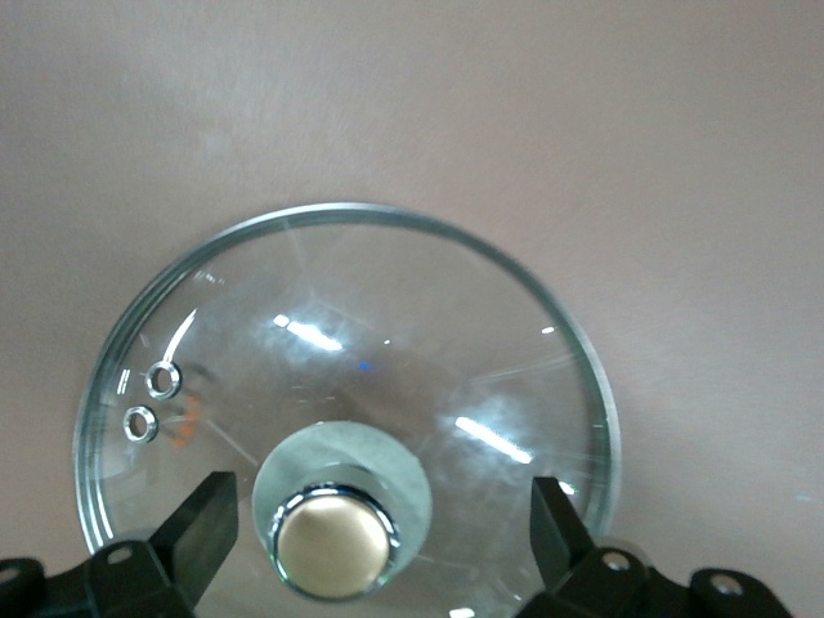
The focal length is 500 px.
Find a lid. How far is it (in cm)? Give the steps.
Position in the image: (355, 357)
Edges: (80, 410), (613, 410)
Apparent size = 613 - 80 = 533 px
True size ≈ 24.4 cm
Distance = focal length × true size / apparent size = 500 × 24.4 / 533 = 22.9 cm
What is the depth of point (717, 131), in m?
0.224
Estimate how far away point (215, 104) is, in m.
0.211
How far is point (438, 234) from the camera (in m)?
0.222
